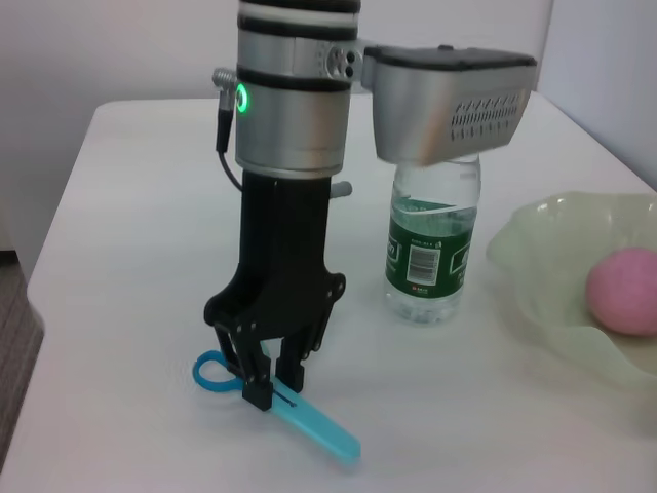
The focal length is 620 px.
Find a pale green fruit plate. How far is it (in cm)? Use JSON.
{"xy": [553, 276], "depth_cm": 49.9}
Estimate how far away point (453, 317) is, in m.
0.475
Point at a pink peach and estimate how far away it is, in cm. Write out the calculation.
Pixel: (623, 292)
Endpoints: (621, 250), (621, 333)
Size in the image = 333 - 250 = 83 px
True size ≈ 6.0 cm
Depth = focal length × true size / size in the image = 620 × 6.0 / 83 = 44.8 cm
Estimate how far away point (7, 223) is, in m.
0.896
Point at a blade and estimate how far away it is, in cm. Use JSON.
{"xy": [319, 430], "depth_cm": 37.3}
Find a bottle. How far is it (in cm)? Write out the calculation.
Pixel: (432, 253)
Endpoints: (389, 234), (469, 241)
Size in the image = √((469 - 389)² + (241 - 234)²) = 80 px
True size ≈ 5.5 cm
Depth = focal length × true size / size in the image = 620 × 5.5 / 80 = 42.6 cm
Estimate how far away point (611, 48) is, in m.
0.716
